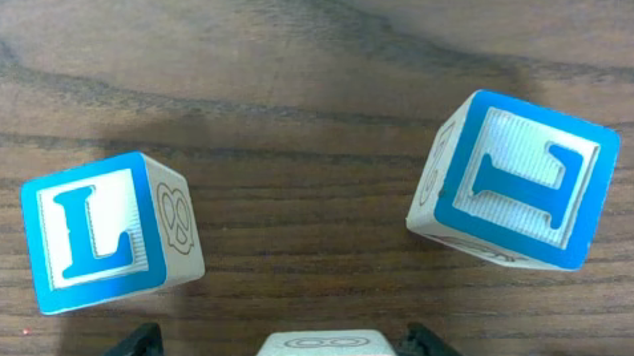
**Question:** Which side edge of the image, left or right, would the block @ 112,239 reach if pushed sideways along the longest route out?
**Answer:** right

**Question:** Which way should the camera pan to bring the block @ 112,239 to the centre of the view, right or left?
**Answer:** left

